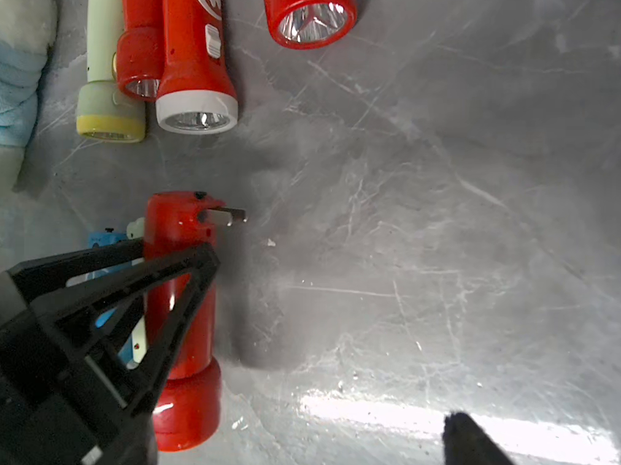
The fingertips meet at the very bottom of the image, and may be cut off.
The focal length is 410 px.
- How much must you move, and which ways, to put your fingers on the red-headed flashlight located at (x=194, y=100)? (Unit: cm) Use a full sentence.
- The displacement from the fingertips to the red-headed flashlight located at (x=194, y=100) in the end-effector frame is 6 centimetres left, 3 centimetres up and 17 centimetres forward.
